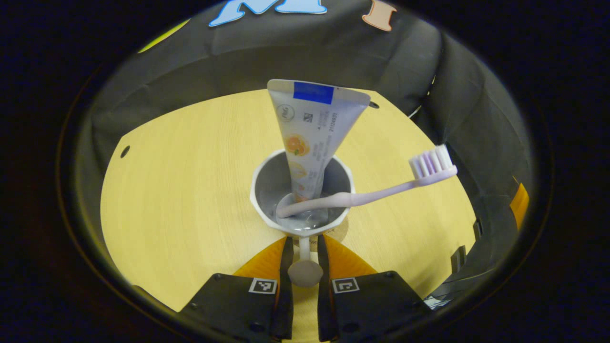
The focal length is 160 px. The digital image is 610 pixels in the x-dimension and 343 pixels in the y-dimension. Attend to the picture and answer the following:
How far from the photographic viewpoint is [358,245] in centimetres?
20.6

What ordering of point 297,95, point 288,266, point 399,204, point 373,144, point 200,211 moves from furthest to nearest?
point 373,144, point 399,204, point 200,211, point 288,266, point 297,95

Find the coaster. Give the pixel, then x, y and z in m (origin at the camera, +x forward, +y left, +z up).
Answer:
(336, 235), at (0.213, -0.049, -0.103)

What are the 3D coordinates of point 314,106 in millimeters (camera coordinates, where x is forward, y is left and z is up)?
(69, -5, 39)

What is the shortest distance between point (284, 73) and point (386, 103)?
16.00 inches

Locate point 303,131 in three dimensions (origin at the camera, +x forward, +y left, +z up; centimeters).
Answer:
(8.2, 0.1, 2.8)

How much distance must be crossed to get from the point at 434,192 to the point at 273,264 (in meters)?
0.396

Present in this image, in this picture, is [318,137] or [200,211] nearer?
[318,137]

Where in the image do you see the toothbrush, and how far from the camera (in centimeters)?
(367, 198), 9.4 centimeters

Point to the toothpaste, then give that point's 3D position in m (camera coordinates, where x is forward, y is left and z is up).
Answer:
[312,134], at (0.082, -0.005, 0.026)

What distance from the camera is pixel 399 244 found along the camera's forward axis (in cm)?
20.7

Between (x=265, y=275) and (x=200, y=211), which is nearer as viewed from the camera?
(x=265, y=275)

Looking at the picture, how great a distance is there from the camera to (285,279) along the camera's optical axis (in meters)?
0.073

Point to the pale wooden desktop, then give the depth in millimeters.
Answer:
[191, 191], 219 millimeters

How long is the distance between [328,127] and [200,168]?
27.2 cm

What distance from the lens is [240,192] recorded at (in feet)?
0.766

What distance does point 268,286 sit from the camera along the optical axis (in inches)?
2.27

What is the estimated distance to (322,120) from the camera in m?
0.074

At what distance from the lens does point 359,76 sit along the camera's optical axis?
0.447 meters

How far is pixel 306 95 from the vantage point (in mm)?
66

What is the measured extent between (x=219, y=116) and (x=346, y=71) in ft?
1.548

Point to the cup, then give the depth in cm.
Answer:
[269, 189], 15.2 cm
